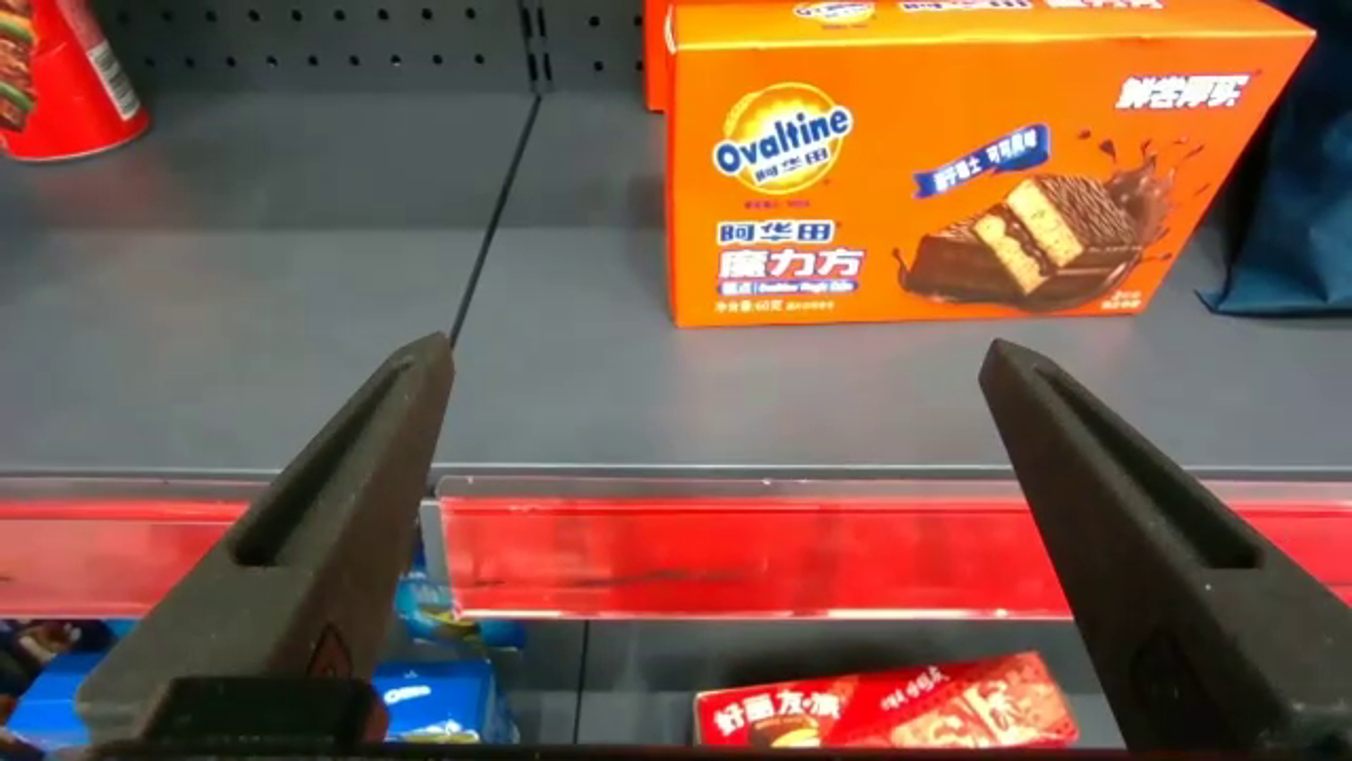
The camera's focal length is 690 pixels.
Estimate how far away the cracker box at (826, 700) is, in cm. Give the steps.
True size: about 26.0 cm
Edge pixels: (696, 700), (1063, 700)
Size in the image = 1063 - 696 = 367 px
Depth = focal length * true size / size in the image = 690 * 26.0 / 367 = 48.9 cm
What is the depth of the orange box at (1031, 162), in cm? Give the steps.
True size: about 18.7 cm
Edge pixels: (668, 162), (1232, 162)
Size in the image = 1232 - 668 = 564 px
Depth = focal length * true size / size in the image = 690 * 18.7 / 564 = 22.9 cm
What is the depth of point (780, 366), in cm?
25.0
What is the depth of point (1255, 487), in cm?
21.3
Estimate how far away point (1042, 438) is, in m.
0.105
